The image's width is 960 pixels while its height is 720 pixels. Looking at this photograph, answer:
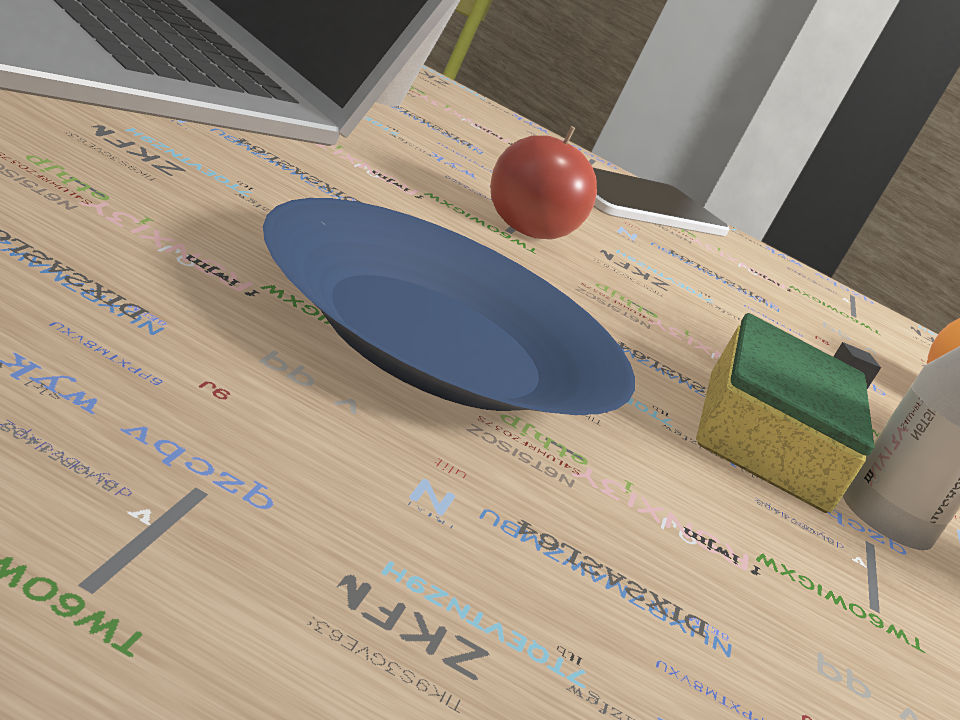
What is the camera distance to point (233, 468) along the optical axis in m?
0.388

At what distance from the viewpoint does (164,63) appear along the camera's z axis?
67.4cm

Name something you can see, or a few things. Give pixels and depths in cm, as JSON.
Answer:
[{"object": "sponge", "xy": [787, 414], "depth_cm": 55.2}]

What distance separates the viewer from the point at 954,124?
3.560m

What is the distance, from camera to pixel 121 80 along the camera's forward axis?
62.1cm

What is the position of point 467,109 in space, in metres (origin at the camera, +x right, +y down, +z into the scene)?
(-0.009, -0.187, 0.950)

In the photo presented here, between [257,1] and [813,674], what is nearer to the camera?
[813,674]

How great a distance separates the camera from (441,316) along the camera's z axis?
55.7 centimetres

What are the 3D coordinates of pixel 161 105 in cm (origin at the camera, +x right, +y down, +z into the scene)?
(-15.8, -12.6, 63.1)

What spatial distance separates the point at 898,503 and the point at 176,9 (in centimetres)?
51.3

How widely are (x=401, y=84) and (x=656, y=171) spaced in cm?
241.9

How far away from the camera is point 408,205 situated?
687 mm

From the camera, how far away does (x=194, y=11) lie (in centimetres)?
80.0

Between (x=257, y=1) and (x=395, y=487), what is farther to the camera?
(x=257, y=1)

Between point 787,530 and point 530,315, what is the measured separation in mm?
150

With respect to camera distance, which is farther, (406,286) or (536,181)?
(536,181)

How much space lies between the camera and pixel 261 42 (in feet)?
2.521

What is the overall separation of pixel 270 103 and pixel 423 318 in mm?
215
